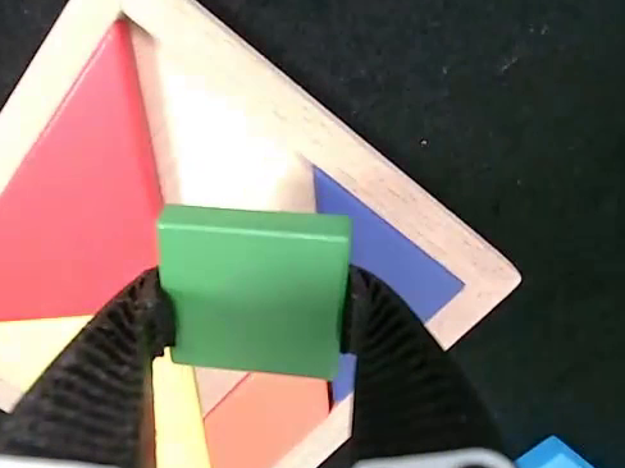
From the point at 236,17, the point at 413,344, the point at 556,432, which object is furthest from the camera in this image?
the point at 556,432

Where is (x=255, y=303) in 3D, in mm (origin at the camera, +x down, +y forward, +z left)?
(14, 118, 12)

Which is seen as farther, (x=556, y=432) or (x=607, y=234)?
(x=556, y=432)

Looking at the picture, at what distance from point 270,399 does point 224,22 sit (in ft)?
0.33

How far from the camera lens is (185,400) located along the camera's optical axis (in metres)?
0.16

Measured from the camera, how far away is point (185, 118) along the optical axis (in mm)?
133

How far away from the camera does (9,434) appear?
8.2cm

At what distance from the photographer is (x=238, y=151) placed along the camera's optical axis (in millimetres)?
137

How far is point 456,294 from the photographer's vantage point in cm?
15.2

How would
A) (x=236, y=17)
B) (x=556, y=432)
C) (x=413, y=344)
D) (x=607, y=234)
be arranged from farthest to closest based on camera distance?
1. (x=556, y=432)
2. (x=607, y=234)
3. (x=236, y=17)
4. (x=413, y=344)

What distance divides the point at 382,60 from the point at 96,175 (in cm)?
7.2

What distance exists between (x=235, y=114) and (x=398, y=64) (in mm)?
39

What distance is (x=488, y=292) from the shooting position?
0.15 metres

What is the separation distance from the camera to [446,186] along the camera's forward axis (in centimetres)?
14.1

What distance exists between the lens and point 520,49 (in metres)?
0.13

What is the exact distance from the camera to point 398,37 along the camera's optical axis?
0.13 metres

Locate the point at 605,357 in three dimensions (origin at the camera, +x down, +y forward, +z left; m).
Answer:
(0.034, 0.161, -0.080)

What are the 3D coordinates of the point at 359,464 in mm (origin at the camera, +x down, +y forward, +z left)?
(32, 81, -6)

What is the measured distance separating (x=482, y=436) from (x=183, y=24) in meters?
0.10

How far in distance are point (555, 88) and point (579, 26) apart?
0.01 metres

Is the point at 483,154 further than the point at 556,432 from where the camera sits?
No

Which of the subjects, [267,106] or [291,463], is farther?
[291,463]

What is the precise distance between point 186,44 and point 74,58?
2.5cm
